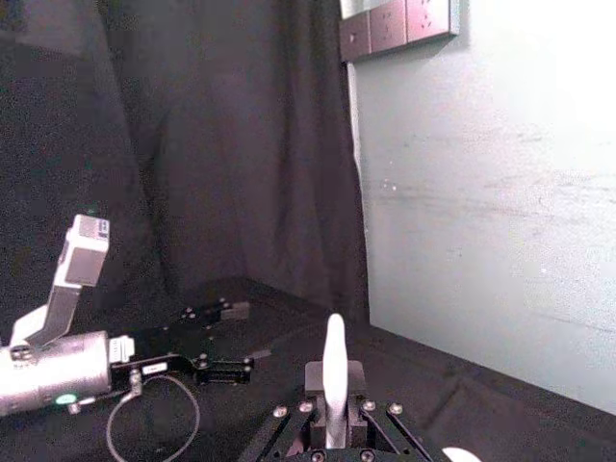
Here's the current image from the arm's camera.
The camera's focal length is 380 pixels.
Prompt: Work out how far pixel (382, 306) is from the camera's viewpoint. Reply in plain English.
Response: It's roughly 100.6 centimeters from the lens.

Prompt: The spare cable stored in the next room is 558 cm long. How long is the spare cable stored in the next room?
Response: The spare cable is 558 cm long.

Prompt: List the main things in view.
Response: Robot arm, gripper, white object, dark curtain, pale wall, wall sockets, black cloth

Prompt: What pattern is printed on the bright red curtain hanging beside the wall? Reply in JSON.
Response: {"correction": "The curtain beside the wall is not bright red; it is dark, close to black, and looks plain with no printed pattern."}

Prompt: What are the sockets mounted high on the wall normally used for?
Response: They are normally used to plug in electrical devices for power.

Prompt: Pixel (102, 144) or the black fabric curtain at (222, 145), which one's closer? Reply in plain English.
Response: Looks like pixel (102, 144).

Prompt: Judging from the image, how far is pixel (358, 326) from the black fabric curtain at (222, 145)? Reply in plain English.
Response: ~48.5 centimeters

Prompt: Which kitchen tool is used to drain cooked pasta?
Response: A colander

